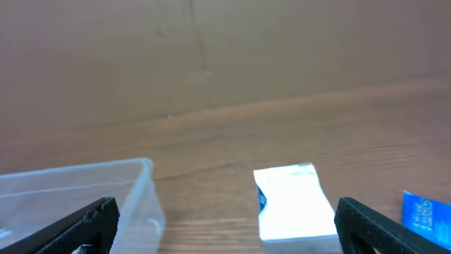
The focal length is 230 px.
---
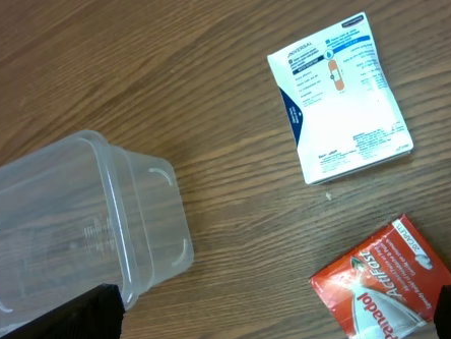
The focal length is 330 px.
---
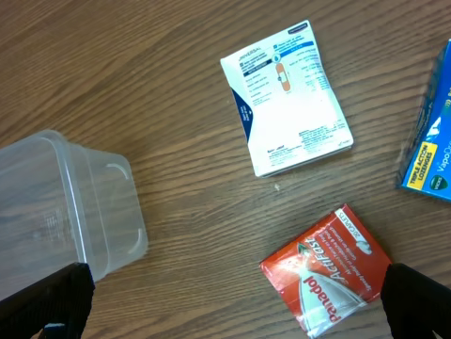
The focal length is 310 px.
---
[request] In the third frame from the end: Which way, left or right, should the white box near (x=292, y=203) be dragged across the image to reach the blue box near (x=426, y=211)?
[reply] Right.
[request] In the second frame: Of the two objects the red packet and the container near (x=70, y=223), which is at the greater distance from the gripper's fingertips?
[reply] The container.
